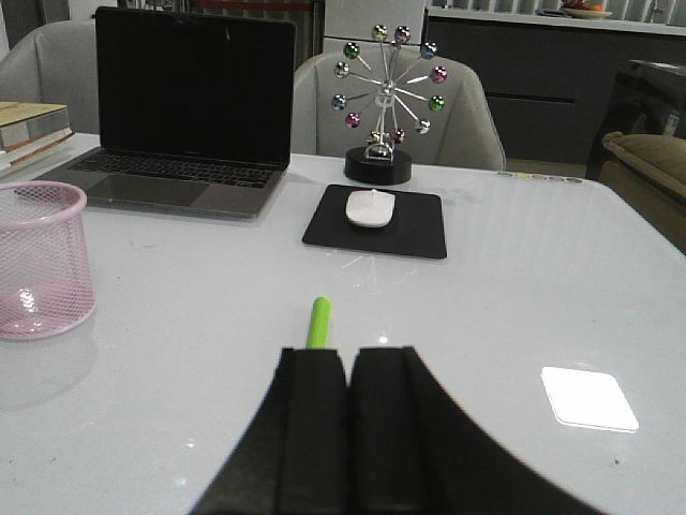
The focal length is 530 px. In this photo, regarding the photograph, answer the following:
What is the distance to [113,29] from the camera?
2.581ft

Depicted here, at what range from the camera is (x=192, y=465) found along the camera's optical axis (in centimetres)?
31.4

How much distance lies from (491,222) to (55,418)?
21.04 inches

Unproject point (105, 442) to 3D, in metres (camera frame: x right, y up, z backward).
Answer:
(-0.143, -0.120, -0.324)

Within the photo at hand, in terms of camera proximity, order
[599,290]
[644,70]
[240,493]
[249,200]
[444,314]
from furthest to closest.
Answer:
[644,70] > [249,200] > [599,290] > [444,314] > [240,493]

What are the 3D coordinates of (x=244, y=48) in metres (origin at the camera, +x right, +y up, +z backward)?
(-0.139, 0.288, -0.779)

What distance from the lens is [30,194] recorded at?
0.441 m

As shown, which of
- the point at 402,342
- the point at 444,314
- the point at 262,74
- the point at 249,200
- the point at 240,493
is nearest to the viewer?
the point at 240,493

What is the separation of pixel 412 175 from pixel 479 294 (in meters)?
0.372

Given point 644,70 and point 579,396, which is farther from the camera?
point 644,70

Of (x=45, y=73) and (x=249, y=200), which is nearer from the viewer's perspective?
(x=249, y=200)

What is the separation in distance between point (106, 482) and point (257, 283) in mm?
235

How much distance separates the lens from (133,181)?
27.75 inches

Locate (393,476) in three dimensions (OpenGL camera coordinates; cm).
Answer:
(0.8, -3.5, -8.0)

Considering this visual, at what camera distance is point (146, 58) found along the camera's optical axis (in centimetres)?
79.4

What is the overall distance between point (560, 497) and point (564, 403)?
349 mm

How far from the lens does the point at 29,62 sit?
1.139 meters

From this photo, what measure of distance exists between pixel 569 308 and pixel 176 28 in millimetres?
653

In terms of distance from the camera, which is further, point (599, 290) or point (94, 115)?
point (94, 115)

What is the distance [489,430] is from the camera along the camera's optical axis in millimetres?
354

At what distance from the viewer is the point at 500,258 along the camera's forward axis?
594 mm

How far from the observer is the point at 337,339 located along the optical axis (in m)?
0.435

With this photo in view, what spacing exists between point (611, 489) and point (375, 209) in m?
0.394
